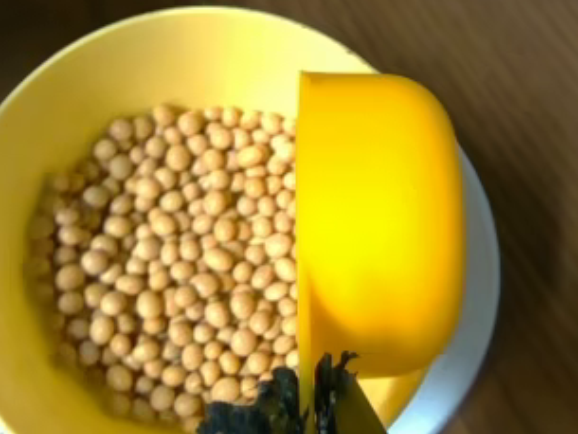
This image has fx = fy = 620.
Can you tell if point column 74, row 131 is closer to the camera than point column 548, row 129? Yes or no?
Yes
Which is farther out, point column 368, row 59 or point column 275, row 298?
Point column 368, row 59
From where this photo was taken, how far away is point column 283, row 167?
18.0 centimetres
